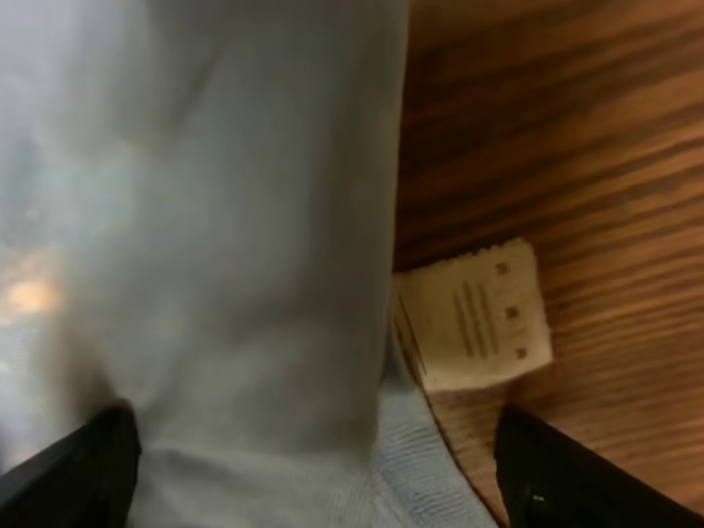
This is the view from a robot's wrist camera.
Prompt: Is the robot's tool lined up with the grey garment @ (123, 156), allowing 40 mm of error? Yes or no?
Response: No.

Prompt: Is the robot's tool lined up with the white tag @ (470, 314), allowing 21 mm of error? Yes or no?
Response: No.

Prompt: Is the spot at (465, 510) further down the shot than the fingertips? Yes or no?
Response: Yes.

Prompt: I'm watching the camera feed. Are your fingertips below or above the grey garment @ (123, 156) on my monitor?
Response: Below.

